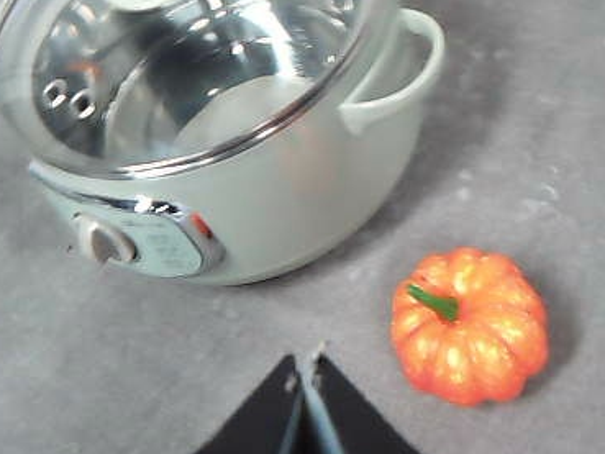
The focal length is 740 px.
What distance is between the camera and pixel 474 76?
517mm

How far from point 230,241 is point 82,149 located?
0.117 metres

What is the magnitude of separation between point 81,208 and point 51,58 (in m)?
0.135

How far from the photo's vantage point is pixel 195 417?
438 millimetres

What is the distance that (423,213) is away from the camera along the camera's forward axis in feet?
1.542

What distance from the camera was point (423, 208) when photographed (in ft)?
1.549

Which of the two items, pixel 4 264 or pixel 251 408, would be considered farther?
pixel 4 264

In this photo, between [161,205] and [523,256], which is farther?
[523,256]

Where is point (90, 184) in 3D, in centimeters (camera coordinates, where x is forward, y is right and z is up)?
(37.9, -10.8, 2.2)

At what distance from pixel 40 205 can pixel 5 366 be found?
0.131m

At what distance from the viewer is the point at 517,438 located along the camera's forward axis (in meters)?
0.383

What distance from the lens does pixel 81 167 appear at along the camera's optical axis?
38.2 cm

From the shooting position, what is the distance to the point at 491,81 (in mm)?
511

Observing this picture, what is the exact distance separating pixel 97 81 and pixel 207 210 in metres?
0.180

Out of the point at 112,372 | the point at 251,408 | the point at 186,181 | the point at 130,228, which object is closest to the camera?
the point at 251,408

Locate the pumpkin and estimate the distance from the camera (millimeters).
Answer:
[468,326], 366 millimeters

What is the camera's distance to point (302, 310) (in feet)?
1.499

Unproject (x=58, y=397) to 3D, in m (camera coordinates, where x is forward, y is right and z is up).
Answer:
(0.470, -0.155, -0.108)
